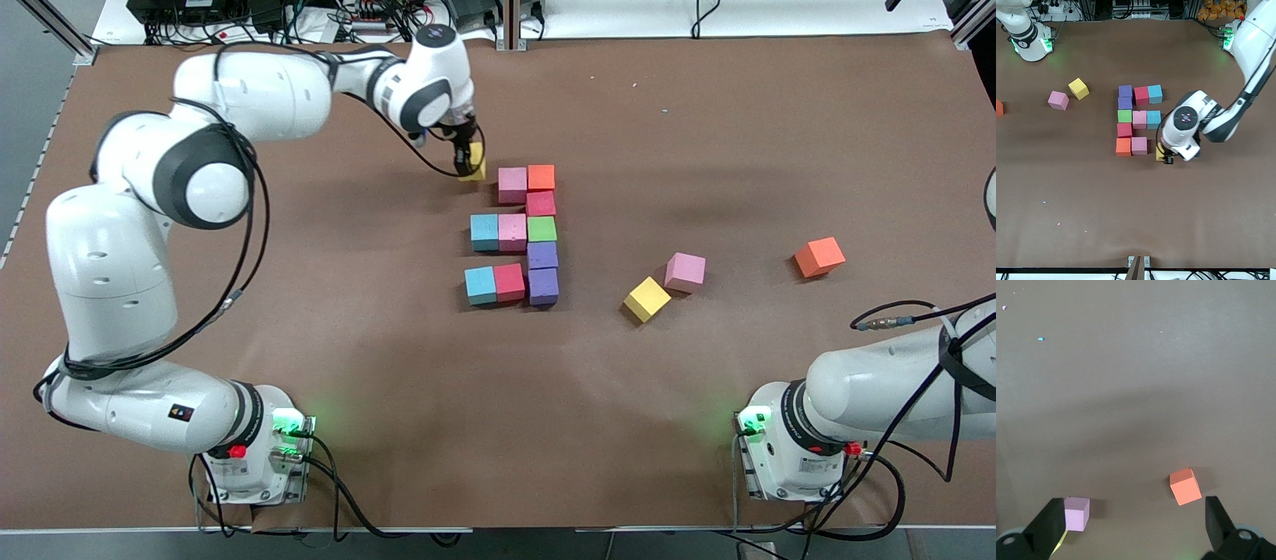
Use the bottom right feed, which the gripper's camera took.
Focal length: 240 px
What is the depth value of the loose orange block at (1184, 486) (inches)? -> Approximately 22.7 inches.
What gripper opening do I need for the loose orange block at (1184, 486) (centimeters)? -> Approximately 6.3 centimeters.
